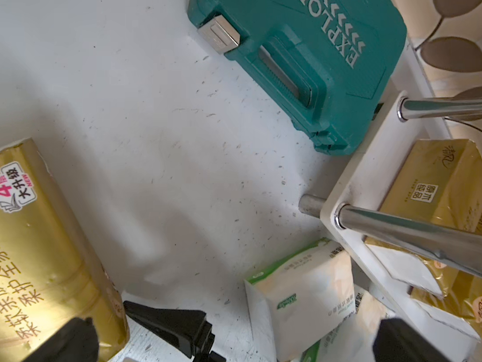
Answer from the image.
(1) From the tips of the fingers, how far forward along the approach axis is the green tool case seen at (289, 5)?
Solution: 26.2 cm.
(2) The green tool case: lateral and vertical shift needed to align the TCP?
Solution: Right 5.2 cm / up 8.7 cm.
